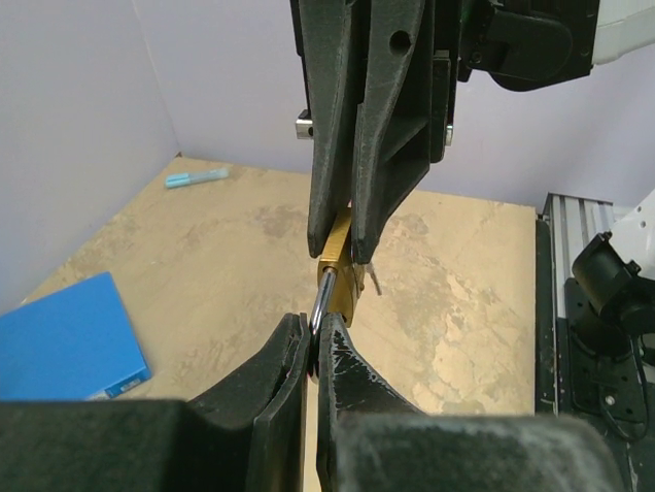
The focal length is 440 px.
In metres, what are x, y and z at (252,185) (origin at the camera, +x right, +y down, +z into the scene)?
(-0.139, -0.113, 0.835)

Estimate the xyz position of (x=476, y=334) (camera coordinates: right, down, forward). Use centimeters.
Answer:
(18.9, 11.2, 55.5)

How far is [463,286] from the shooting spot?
61.7cm

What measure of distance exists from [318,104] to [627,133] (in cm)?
65.7

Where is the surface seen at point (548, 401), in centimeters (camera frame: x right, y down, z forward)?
(24.6, 17.3, 48.1)

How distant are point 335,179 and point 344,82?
37 mm

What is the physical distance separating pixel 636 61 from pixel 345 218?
61.9 cm

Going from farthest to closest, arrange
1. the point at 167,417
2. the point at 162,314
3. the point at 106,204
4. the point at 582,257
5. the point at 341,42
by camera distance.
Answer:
the point at 106,204, the point at 162,314, the point at 582,257, the point at 341,42, the point at 167,417

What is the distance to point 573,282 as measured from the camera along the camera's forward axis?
1.932ft

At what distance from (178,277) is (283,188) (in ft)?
0.856

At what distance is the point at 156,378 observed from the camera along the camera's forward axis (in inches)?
21.24

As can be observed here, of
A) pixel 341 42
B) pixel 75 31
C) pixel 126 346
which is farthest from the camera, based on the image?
pixel 75 31

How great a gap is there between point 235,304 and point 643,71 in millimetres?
636

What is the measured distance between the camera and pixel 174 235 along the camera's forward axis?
29.08 inches

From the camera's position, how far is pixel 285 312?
604 millimetres

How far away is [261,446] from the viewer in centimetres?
4.9

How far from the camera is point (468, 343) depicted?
547mm

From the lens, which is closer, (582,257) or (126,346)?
(582,257)

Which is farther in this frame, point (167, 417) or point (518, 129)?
point (518, 129)

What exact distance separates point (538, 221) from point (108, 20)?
77.2cm

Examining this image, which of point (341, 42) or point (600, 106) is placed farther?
point (600, 106)

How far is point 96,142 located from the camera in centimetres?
74.0

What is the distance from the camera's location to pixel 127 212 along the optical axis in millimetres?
797
